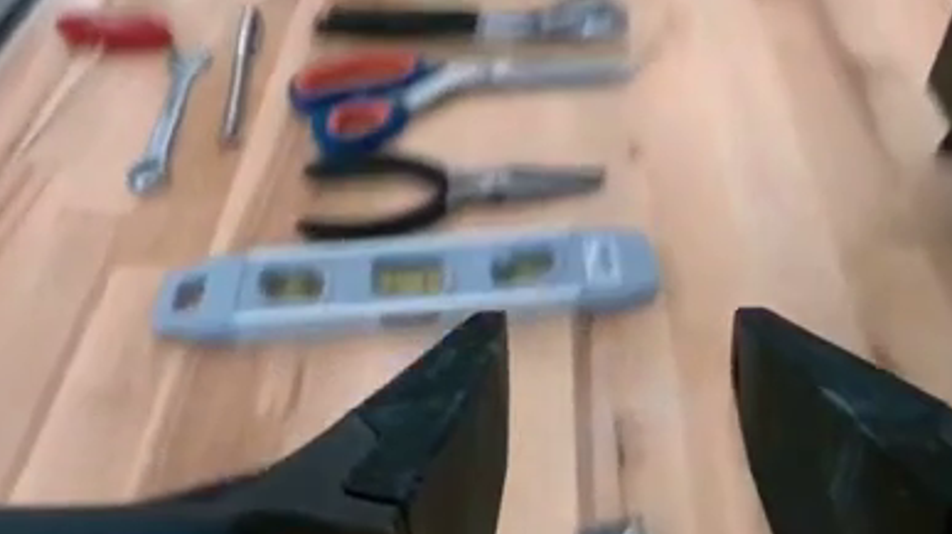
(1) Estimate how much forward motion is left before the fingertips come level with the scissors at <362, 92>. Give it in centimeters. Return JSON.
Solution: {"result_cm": 35.8}
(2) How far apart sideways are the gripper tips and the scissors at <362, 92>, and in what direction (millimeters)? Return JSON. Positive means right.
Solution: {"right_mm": -117}
